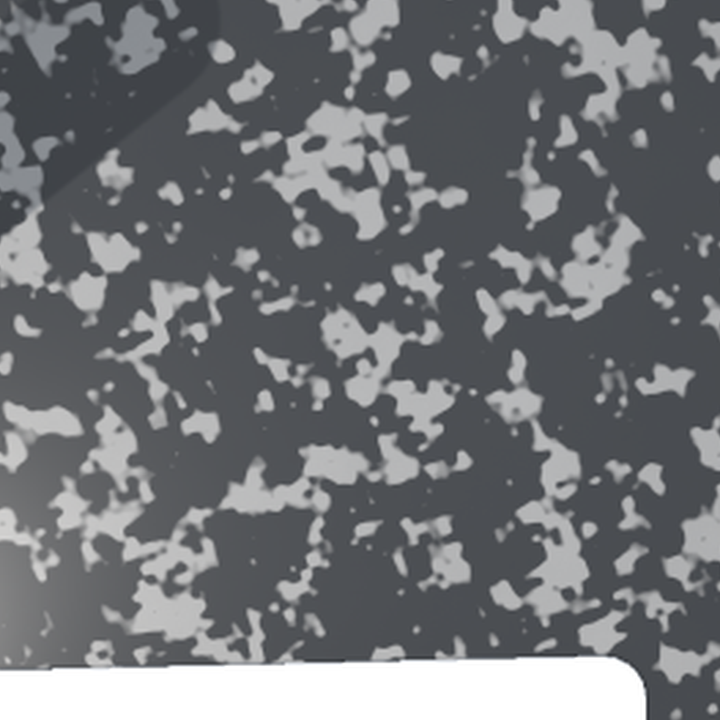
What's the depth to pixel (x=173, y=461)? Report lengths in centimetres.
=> approximately 25.3 cm
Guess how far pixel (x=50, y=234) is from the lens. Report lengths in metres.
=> approximately 0.247 m
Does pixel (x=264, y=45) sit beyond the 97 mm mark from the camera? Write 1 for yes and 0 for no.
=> 1
